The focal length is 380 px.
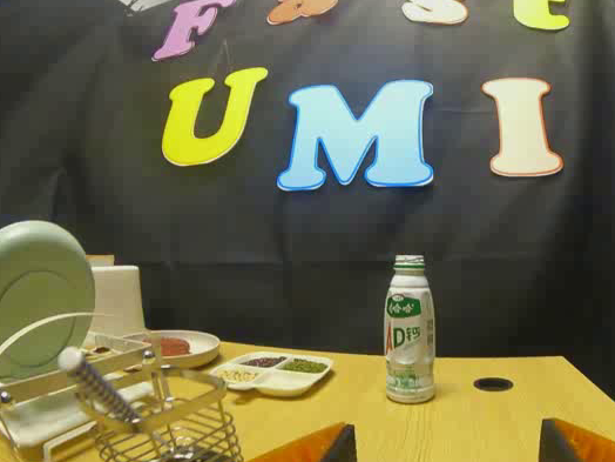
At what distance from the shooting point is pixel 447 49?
0.80 m

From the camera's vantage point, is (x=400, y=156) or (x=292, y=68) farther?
(x=292, y=68)

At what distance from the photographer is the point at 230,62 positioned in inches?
37.65

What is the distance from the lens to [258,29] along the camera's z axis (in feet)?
3.15

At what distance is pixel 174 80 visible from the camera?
100.4 cm

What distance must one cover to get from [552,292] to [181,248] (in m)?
0.84

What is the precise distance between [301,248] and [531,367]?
1.717ft

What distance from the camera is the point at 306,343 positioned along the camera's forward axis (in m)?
0.79

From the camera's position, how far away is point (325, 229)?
806mm

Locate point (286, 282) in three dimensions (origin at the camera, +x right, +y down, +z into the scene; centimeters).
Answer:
(-4.6, 12.2, 81.7)

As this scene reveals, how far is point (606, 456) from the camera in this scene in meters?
0.07

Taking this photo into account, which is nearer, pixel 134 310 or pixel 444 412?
pixel 444 412

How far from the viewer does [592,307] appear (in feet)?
1.96

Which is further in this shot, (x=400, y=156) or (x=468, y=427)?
(x=400, y=156)

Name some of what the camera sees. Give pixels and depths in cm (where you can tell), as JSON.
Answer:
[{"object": "spoon", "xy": [95, 386]}, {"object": "white dish rack", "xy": [32, 402]}, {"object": "capped bottle", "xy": [409, 333], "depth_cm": 40.7}, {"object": "pale green plate", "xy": [24, 299]}, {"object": "wire basket", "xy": [173, 440]}, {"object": "divided tray", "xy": [275, 372], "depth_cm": 50.9}]

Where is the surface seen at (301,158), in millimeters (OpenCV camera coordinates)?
(-22, -181, 843)

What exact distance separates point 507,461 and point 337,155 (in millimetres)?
719

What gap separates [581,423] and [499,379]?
0.19 meters
